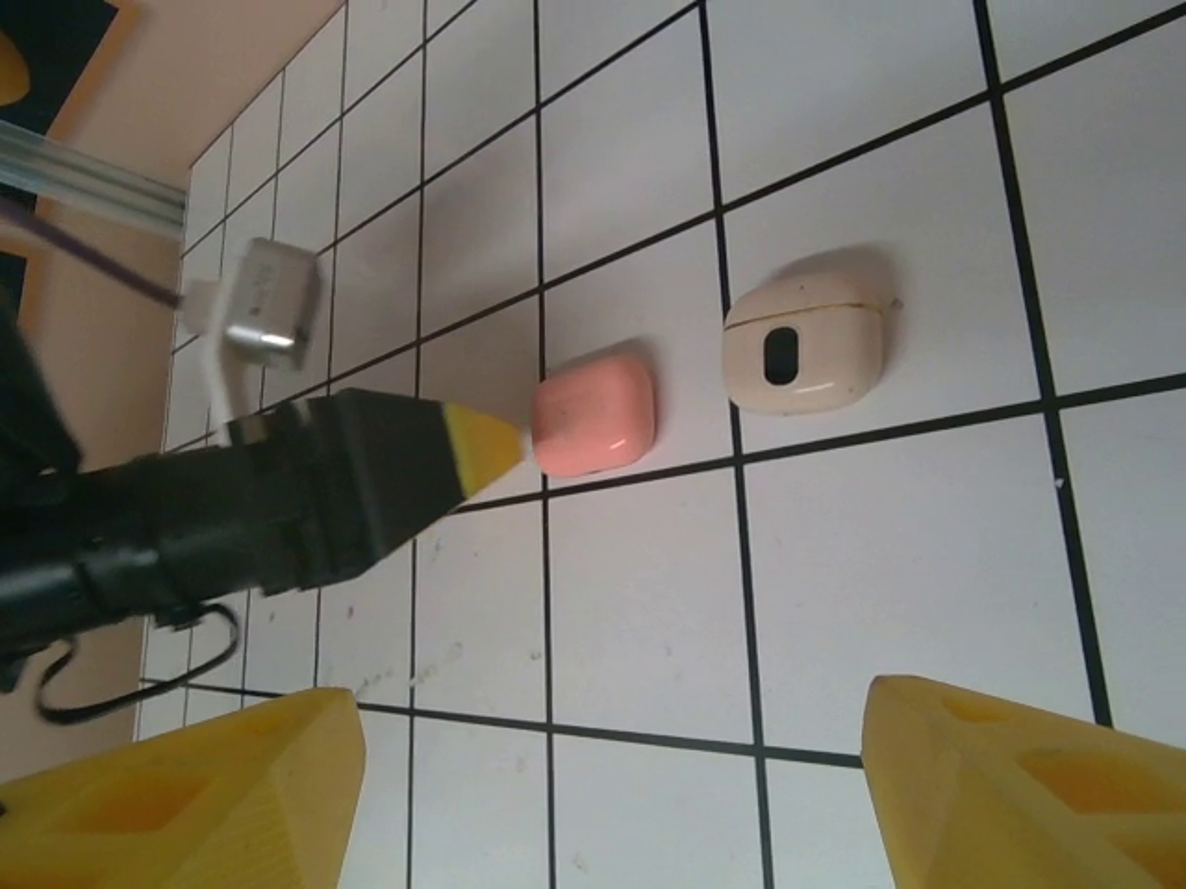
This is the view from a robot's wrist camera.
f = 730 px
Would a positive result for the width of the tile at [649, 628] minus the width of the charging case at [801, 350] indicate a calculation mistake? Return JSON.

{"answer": "no"}

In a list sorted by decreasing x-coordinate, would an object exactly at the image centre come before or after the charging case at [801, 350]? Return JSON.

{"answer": "after"}

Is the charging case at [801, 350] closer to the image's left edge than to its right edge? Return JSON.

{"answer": "no"}

